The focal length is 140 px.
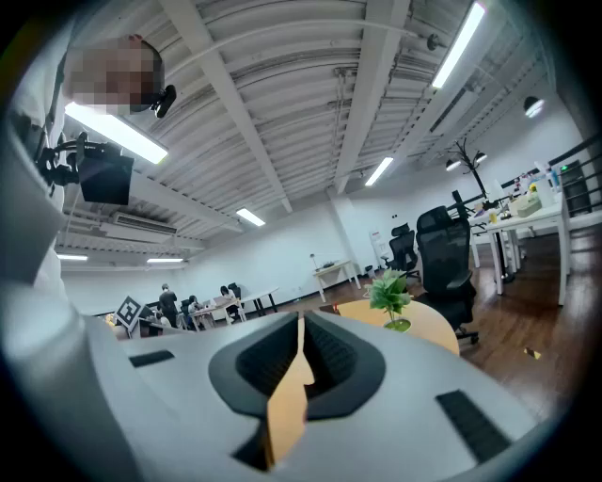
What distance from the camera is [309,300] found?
12.385 ft

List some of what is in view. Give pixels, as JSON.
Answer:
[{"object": "white ribbed ceiling", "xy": [281, 104]}]

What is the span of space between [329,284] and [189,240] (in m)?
4.664

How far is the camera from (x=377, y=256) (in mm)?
3972

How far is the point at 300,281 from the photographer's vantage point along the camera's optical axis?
4.212 meters

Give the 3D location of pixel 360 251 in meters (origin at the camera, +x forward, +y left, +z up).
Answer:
(3.980, -1.788, -0.373)

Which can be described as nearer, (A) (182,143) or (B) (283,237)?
(A) (182,143)

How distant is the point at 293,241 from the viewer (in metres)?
4.356

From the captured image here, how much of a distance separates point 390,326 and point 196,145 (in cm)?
251.8

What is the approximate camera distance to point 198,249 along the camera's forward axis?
4.148 m

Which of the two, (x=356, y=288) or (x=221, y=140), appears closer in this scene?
(x=221, y=140)

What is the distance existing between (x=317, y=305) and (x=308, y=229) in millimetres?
2238

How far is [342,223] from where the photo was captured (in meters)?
4.116

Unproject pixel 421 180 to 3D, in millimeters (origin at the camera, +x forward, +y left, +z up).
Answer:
(4098, -4559, 2213)

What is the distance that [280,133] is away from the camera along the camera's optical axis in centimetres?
183.4

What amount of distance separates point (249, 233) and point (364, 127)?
412.2cm

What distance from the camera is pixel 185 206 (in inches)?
85.54

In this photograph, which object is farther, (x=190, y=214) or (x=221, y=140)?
(x=190, y=214)
